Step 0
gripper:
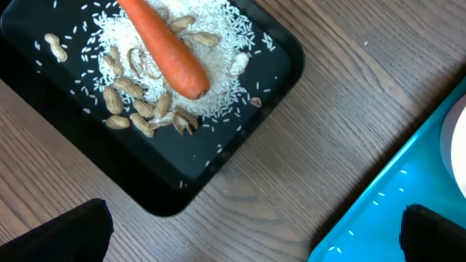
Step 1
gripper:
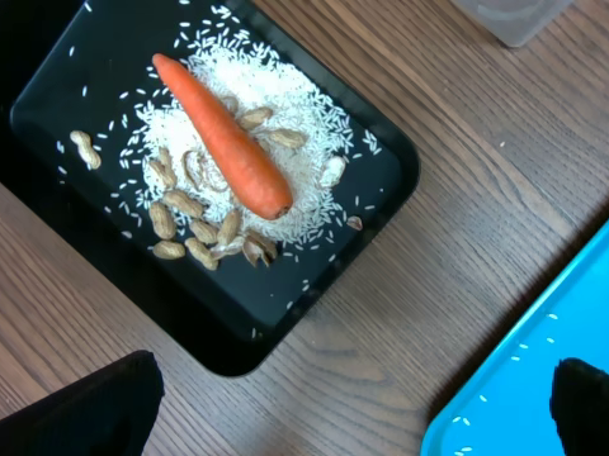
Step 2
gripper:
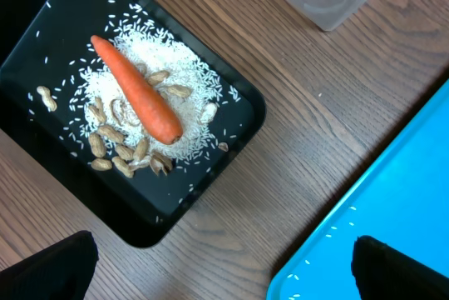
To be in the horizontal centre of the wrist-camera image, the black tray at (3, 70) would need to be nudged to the right.
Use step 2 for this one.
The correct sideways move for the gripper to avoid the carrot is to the right.
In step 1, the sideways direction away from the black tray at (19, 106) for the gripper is right.
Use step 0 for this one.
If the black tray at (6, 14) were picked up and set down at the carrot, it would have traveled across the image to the right.
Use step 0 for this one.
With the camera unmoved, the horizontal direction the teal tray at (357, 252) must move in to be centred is left.
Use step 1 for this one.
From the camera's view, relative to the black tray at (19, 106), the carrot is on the right.
